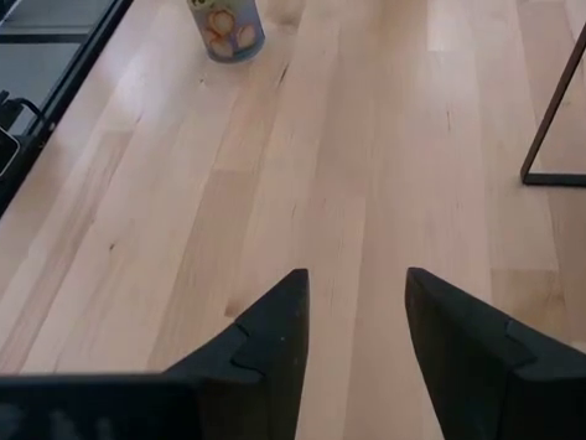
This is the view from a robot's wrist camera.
The can near (233,37) is positioned to the gripper's left.
Looking through the camera, the can near (233,37) is about 0.410 m away.
